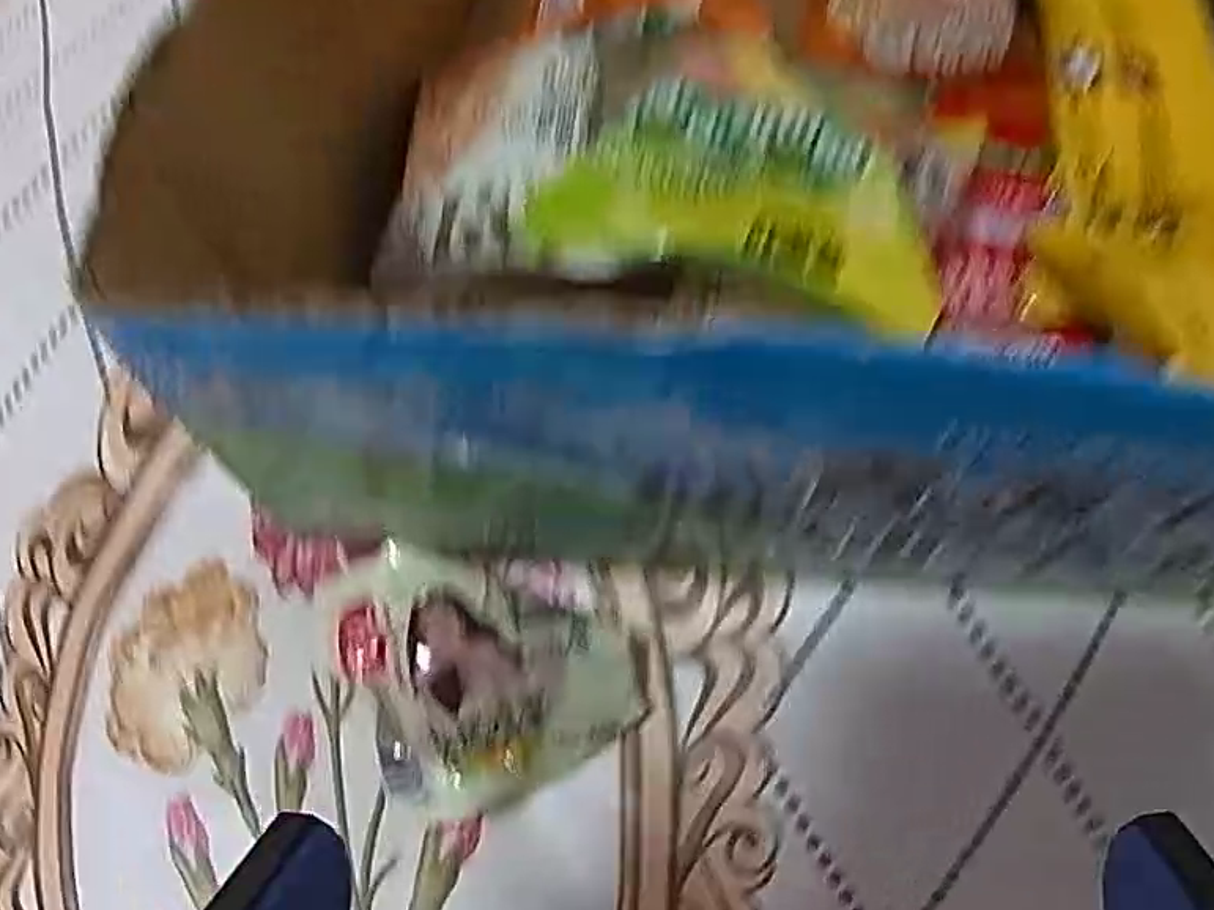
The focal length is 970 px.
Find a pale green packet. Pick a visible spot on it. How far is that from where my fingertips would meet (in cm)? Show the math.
Where the fingertips would meet: pixel (725, 799), depth ≈ 13.1 cm
Pale green packet: pixel (492, 679), depth ≈ 19.8 cm
Ahead = object depth − fingertip depth = 19.8 − 13.1 = 6.7 cm
Right of the fingertips ≈ -4.9 cm
Down from the fingertips ≈ -0.7 cm
Distance = √(ahead² + right² + down²) = √(6.7² + (-4.9)² + (-0.7)²) = 8.3 cm
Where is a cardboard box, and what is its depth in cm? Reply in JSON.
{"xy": [570, 430], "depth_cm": 14.0}
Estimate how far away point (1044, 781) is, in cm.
20.9
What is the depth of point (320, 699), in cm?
21.1
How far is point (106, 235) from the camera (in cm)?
11.5
